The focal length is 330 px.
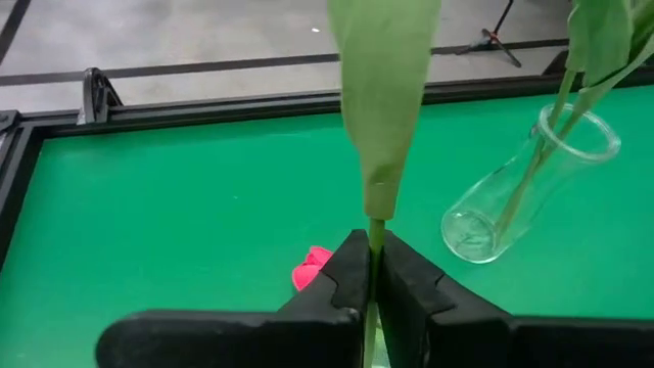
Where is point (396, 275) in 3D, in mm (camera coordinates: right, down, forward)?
(15, 19, 72)

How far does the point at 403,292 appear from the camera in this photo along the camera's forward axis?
66mm

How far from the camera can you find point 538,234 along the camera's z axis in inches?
12.60

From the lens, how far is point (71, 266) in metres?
0.26

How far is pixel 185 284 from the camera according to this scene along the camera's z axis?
0.852 ft

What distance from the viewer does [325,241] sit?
0.29 m

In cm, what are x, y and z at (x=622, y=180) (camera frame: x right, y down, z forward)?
(33.2, -0.8, 37.1)

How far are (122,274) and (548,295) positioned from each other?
35.7 centimetres

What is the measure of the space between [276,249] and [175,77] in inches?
63.07

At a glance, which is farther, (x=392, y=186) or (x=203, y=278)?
(x=203, y=278)

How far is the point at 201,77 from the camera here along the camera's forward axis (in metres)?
1.62

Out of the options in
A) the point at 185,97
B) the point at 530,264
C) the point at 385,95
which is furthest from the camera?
the point at 185,97

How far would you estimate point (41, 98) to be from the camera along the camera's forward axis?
1414 millimetres

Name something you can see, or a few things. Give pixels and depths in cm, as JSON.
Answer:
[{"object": "broad leaf", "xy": [383, 92], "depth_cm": 7.9}, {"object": "slim vase", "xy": [511, 194], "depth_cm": 24.0}]

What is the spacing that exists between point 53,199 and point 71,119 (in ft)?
0.28

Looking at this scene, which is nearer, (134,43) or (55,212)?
(55,212)

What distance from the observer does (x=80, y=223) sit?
279 millimetres

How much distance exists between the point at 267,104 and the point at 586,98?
0.28 meters
